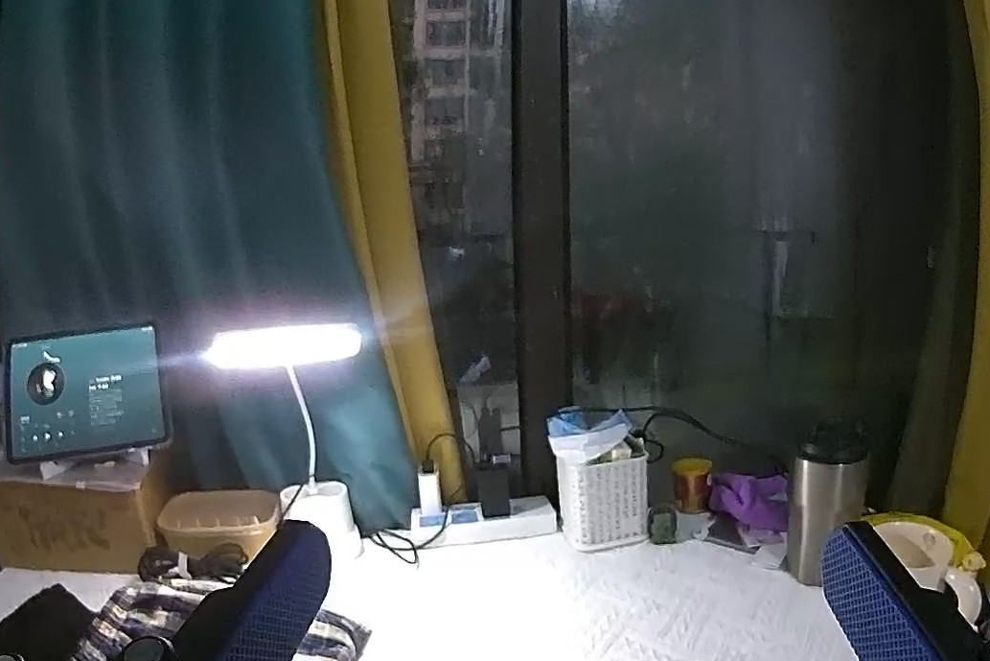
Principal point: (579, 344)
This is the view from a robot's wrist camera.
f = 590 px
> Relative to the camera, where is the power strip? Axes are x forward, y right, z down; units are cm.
(74.6, -5.7, 20.3)
